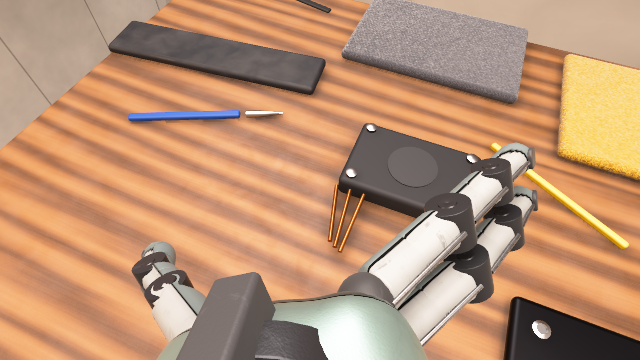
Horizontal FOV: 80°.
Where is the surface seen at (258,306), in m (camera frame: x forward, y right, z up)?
(0.100, -0.016, -0.033)

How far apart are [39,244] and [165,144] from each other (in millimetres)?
212

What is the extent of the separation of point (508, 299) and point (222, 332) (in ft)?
1.550

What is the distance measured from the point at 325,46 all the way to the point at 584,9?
1320 mm

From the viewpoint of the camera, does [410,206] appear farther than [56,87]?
No

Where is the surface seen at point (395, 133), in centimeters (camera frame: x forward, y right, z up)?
(57.5, 11.3, 6.9)

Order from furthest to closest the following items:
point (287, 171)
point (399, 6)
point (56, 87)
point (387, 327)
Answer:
point (56, 87)
point (399, 6)
point (287, 171)
point (387, 327)

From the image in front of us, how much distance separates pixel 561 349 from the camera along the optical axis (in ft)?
1.384

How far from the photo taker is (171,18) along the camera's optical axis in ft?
2.591

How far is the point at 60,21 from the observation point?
121.5cm

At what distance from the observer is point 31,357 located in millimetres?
425

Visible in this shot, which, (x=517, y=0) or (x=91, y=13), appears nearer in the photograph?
(x=91, y=13)

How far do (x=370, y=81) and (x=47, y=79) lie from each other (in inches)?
44.10

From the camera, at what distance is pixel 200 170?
57.3 cm

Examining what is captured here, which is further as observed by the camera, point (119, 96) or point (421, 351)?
point (119, 96)

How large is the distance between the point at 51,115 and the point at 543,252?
2.534 feet

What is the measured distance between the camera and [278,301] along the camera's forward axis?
0.389 feet

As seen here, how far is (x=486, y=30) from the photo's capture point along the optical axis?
75.1 centimetres

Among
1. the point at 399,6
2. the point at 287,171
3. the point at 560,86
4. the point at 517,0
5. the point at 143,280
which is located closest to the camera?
the point at 143,280

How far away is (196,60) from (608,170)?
0.692m

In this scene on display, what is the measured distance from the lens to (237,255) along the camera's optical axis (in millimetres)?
497

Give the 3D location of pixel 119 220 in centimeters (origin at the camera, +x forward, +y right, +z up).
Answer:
(52.3, -27.3, -5.5)

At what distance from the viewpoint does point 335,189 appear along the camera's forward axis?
0.532 m
